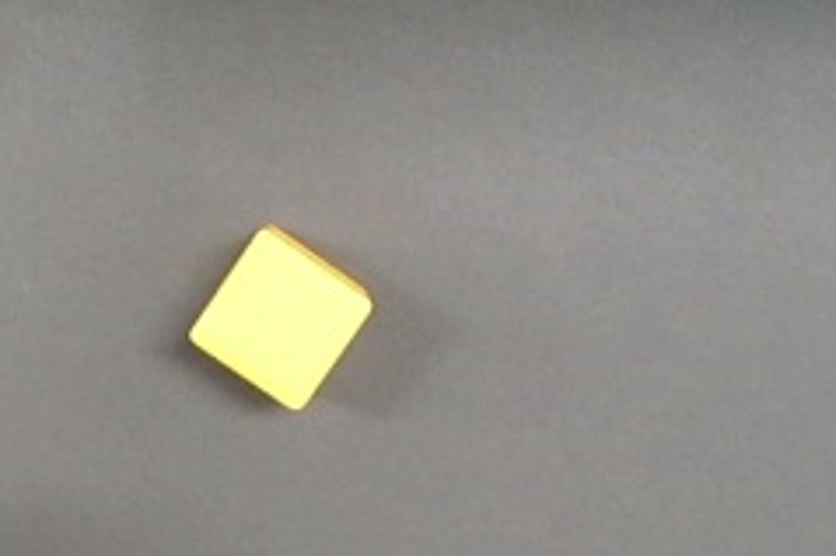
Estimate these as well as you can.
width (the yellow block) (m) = 0.050
